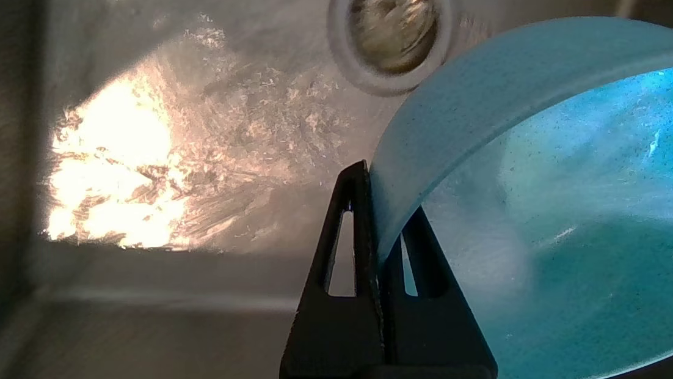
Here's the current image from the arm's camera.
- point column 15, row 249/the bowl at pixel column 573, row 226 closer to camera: bowl at pixel column 573, row 226
